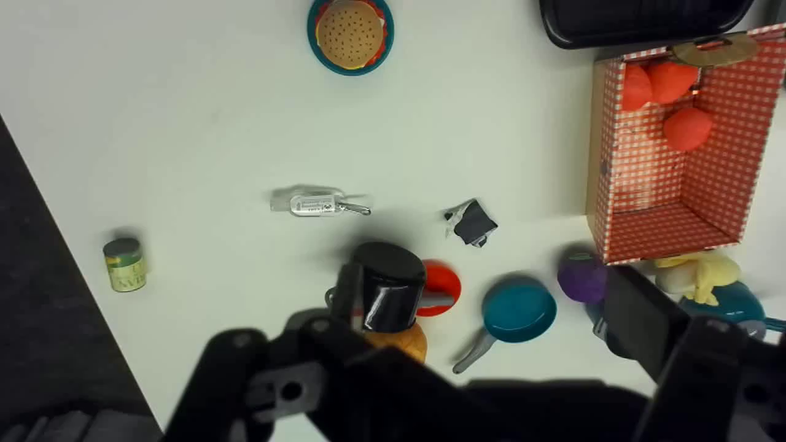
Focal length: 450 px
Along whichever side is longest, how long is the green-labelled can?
78 mm
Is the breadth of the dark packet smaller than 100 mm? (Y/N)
Y
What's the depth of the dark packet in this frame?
651 mm
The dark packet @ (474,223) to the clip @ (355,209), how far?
172 mm
